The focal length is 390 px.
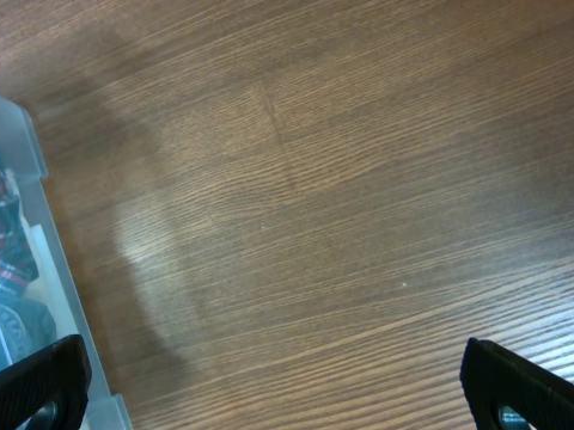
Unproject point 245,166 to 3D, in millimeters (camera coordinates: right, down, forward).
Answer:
(-34, -40, 320)

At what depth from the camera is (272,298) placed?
32.2cm

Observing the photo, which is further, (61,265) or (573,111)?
(61,265)

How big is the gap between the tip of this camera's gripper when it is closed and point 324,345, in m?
0.237

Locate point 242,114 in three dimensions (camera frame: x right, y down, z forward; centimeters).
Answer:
(-3.7, -8.3, 31.9)

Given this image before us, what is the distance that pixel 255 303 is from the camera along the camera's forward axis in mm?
323

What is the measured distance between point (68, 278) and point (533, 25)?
0.425m

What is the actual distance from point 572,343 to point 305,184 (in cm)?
23.9

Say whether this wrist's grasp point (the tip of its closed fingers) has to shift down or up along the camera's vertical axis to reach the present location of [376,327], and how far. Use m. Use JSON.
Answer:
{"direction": "down", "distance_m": 0.057}

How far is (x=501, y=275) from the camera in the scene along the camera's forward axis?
30.0 cm

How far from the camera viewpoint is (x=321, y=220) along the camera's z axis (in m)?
0.314

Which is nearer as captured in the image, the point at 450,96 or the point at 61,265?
the point at 450,96

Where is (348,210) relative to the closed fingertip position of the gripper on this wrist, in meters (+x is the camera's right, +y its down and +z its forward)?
(0.050, -0.038, 0.217)

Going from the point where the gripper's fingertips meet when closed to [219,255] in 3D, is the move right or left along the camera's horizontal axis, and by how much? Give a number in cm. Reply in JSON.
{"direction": "left", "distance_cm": 5.6}

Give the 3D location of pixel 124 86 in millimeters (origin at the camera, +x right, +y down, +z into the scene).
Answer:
(-139, -110, 330)

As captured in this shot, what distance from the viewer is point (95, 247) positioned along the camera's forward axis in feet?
1.109

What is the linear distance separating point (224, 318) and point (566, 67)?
0.331 meters

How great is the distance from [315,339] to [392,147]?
168 mm

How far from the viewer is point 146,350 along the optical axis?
0.336 metres

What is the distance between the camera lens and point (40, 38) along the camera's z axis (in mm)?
337

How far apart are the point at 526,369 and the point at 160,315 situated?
0.307 meters

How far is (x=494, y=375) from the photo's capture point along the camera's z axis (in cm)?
8.3

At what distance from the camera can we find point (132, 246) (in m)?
0.334

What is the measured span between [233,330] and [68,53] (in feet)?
0.918
